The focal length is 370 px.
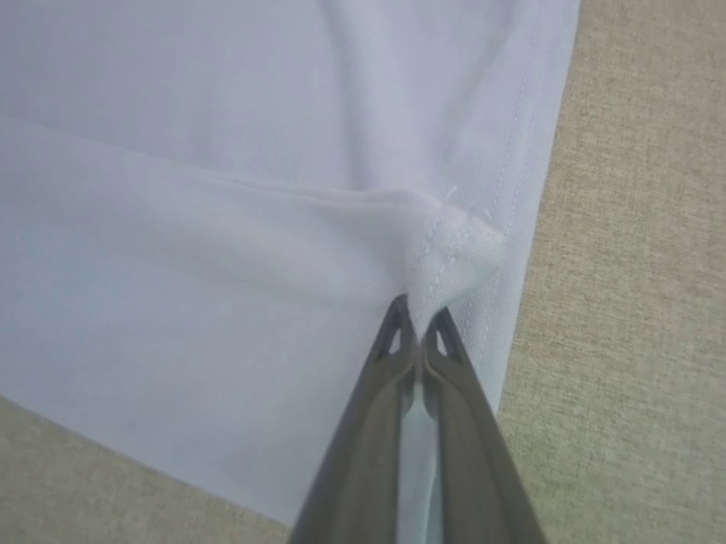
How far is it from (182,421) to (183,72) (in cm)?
13.9

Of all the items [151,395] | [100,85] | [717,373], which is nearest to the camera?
[717,373]

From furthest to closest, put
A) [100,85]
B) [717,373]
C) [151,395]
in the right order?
[100,85] → [151,395] → [717,373]

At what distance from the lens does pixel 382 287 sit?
0.123m

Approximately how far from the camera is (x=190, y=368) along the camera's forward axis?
0.134 m

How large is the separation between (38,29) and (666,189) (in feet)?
0.932

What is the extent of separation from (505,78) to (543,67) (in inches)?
0.64

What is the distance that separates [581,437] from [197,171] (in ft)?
0.530

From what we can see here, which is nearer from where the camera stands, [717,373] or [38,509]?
[717,373]

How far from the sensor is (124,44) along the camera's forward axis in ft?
0.568

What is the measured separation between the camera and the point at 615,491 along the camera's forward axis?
0.104m

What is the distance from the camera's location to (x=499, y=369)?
0.115 metres

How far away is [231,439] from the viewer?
126 mm

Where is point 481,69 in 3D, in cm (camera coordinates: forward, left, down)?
(14.3, -4.7, -8.1)

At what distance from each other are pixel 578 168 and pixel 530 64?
4.8 centimetres

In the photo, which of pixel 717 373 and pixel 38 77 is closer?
pixel 717 373

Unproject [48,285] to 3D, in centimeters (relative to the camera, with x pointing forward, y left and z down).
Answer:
(14.9, 11.8, 0.5)

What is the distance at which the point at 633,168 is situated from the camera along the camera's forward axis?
124 mm

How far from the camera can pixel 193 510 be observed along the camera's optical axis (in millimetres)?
125

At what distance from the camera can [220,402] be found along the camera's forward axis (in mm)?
130

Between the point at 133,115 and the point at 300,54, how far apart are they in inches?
2.89

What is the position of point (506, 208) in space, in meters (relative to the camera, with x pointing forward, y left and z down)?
(0.125, -0.050, -0.022)

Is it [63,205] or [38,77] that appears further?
[38,77]
